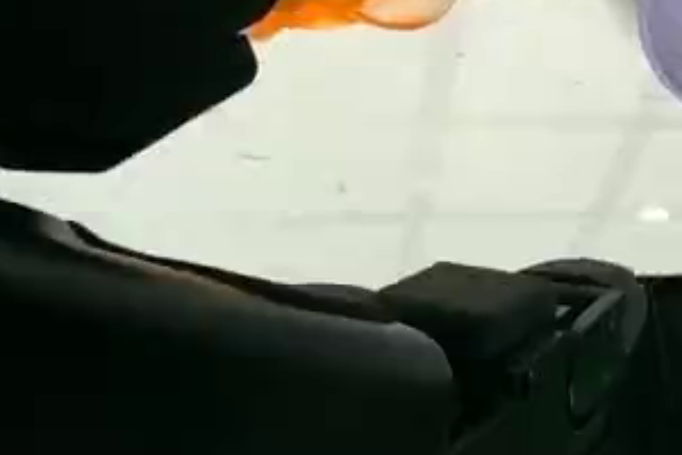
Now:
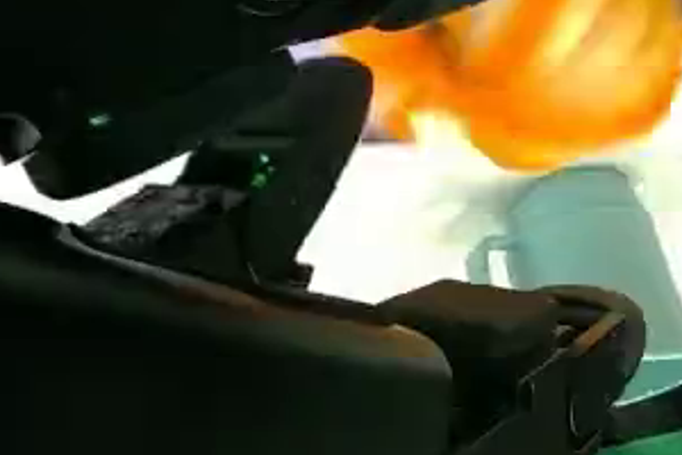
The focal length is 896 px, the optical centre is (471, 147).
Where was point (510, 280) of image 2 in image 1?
out of view
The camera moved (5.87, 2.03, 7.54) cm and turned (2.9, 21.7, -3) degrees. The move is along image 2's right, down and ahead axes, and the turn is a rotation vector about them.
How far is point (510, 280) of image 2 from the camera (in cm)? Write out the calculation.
In image 1: out of view, so can't triangulate
Depth by eye ≈ 39.9 cm
